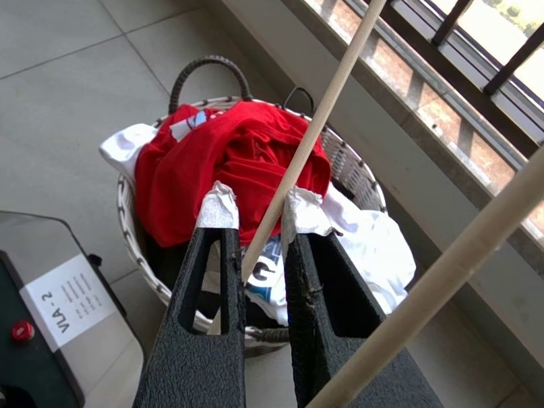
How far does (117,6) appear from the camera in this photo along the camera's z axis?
1.145 metres

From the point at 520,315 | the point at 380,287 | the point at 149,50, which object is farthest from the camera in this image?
the point at 149,50

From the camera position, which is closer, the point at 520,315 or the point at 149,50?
the point at 520,315

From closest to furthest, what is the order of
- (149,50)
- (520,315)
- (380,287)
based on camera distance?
(380,287), (520,315), (149,50)

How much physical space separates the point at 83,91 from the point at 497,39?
0.861m

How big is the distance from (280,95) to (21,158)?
62.7 centimetres

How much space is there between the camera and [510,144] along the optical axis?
79.3cm

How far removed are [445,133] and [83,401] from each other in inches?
27.59

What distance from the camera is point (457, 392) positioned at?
0.872 metres

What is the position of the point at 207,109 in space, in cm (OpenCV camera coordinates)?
(-8.6, -12.4, 58.0)

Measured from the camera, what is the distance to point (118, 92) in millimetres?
1036

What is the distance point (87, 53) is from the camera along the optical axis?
3.514 feet

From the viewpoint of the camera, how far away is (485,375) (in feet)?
2.938

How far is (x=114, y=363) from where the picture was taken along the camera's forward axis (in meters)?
0.541

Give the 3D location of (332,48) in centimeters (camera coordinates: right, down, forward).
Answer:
(11.6, -30.6, 90.3)

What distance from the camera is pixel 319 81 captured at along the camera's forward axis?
3.233 feet

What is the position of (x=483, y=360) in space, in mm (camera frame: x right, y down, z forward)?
(411, 308, 908)

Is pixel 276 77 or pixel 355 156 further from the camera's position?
pixel 276 77

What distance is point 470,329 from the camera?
934mm

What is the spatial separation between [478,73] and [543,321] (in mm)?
435

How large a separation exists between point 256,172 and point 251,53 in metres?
0.711

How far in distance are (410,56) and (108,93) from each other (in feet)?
2.185

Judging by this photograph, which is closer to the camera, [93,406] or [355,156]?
[93,406]
